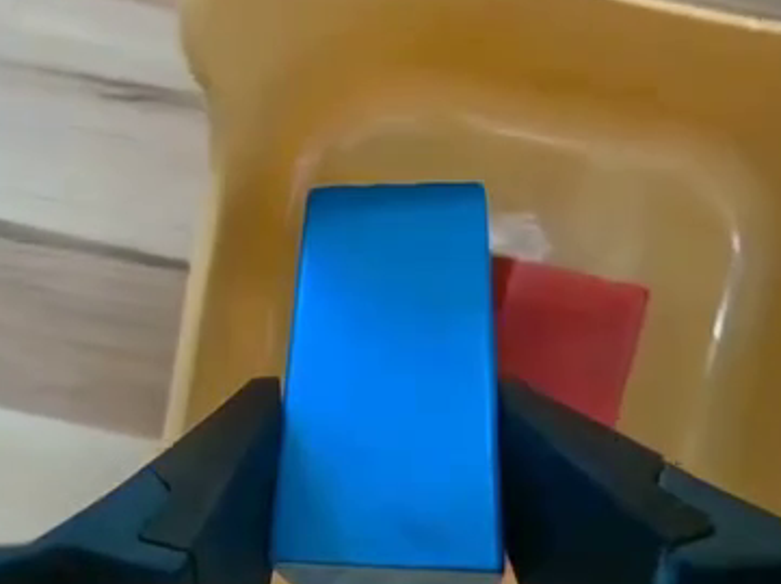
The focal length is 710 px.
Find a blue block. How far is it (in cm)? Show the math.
Location: (386, 511)
Opposite edges: (286, 393), (494, 393)
Apparent size = 494 − 286 = 208 px
Physical size ≈ 2.8 cm
Distance from the camera = focal length × physical size / apparent size = 710 × 2.8 / 208 = 9.6 cm
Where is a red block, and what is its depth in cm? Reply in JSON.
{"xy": [567, 314], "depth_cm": 13.9}
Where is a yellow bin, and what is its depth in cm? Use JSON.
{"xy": [697, 65], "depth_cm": 12.9}
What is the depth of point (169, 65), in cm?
16.2
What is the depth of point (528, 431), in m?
0.09
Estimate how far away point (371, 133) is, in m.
0.16
